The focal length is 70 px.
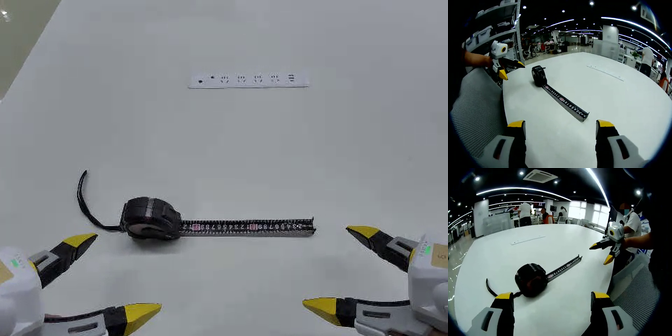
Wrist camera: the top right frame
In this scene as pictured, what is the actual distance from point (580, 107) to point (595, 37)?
6.662 metres

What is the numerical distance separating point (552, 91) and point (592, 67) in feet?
1.306

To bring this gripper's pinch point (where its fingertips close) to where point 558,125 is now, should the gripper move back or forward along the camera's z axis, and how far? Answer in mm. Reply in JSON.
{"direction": "forward", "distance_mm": 57}

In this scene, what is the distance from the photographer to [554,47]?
14.641ft

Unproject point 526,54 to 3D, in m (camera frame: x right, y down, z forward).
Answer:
(-2.021, -1.845, 3.604)

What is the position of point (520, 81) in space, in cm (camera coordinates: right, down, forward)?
(-23.7, -2.9, 38.6)

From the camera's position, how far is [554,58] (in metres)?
0.742

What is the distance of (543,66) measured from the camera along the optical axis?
1.845 feet

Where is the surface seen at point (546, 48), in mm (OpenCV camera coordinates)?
(-1079, -2678, 4625)

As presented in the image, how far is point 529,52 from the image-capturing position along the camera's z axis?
3.659m

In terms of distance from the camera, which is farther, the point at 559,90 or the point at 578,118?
the point at 559,90

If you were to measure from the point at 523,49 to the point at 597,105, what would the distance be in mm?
4625

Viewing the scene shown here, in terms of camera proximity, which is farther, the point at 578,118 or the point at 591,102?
the point at 591,102

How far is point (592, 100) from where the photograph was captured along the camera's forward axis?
253 millimetres

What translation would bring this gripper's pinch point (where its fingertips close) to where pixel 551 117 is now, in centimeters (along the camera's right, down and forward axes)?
(-3.4, 2.9, 8.0)

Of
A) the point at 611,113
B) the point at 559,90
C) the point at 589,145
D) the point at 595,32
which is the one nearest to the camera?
the point at 589,145

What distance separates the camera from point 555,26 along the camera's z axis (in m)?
4.720

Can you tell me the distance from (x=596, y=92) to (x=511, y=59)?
16.09 inches

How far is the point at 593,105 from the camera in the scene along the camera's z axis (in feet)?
0.764

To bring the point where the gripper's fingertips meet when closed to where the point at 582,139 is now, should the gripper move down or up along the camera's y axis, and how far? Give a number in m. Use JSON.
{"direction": "down", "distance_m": 0.070}

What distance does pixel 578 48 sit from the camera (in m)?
4.869

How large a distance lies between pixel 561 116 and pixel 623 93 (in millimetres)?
311

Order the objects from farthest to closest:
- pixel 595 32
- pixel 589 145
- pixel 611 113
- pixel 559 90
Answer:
pixel 595 32 → pixel 559 90 → pixel 611 113 → pixel 589 145

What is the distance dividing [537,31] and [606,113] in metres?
6.938

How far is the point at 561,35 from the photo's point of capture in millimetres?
5043

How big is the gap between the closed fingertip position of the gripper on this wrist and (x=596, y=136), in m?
0.066
